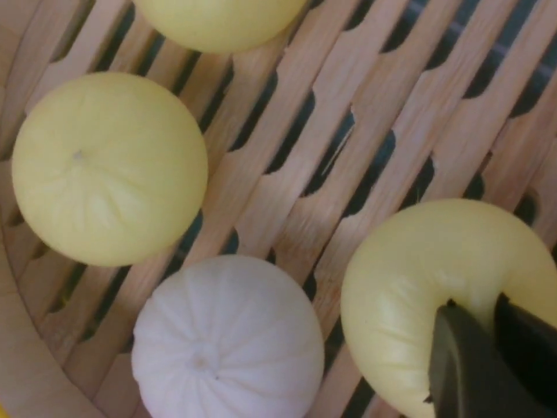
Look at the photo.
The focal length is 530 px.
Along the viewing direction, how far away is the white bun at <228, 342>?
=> The depth is 12.7 centimetres.
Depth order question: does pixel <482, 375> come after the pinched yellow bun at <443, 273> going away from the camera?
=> no
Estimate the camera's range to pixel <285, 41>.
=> Estimated at 17.2 centimetres.
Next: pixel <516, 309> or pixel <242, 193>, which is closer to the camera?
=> I'd say pixel <516, 309>.
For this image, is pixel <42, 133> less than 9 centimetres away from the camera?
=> no
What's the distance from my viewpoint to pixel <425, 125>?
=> 16.7 centimetres from the camera.
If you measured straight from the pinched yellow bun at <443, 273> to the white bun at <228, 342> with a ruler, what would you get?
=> Roughly 5.3 centimetres in a straight line.
